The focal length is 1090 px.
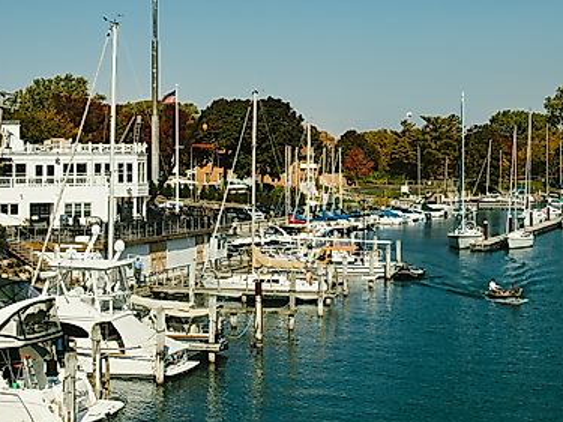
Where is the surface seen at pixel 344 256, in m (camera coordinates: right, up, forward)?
(4.32, -3.07, 74.66)

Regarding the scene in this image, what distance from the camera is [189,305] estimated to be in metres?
48.1

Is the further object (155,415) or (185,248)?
(185,248)

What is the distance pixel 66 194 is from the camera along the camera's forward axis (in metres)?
68.5

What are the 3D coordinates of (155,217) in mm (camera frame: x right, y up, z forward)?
(-7841, -359, 67709)

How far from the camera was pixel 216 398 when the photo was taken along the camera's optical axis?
127ft

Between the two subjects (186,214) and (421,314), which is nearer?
(421,314)

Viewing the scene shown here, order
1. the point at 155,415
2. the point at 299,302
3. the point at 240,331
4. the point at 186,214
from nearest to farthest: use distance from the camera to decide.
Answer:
the point at 155,415
the point at 240,331
the point at 299,302
the point at 186,214

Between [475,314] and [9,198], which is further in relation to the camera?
[9,198]

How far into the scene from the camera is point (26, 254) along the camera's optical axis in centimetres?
5883

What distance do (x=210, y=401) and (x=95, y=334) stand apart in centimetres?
470

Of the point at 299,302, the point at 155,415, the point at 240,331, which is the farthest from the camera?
the point at 299,302

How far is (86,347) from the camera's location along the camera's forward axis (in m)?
40.2

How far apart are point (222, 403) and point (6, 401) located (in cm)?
883

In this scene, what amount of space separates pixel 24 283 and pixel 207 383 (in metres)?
9.36

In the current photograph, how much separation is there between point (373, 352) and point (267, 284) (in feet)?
45.1

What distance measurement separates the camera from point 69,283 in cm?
4682

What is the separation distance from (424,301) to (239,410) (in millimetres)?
27808

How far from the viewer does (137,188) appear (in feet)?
235

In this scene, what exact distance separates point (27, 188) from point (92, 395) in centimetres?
3743

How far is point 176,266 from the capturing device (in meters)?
64.1

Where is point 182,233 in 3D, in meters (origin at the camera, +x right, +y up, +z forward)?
(-5.90, -1.33, 64.87)

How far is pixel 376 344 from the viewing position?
49684 mm
